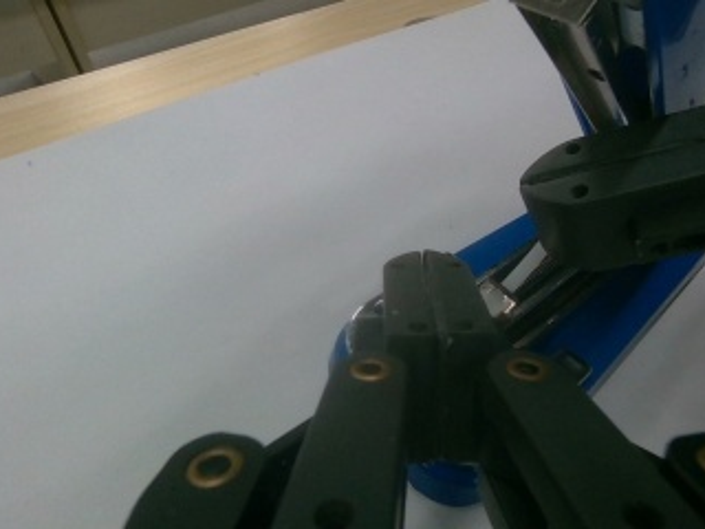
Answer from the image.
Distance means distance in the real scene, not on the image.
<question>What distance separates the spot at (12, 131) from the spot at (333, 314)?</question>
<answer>Looks like 214 mm.</answer>
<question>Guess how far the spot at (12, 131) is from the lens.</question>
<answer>I'd say 252 mm.</answer>
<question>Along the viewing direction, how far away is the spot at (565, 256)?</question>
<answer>That's 94 mm.</answer>
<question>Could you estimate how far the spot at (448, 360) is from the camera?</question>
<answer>Estimated at 61 mm.</answer>
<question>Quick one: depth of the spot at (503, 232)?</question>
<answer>Its depth is about 153 mm.</answer>
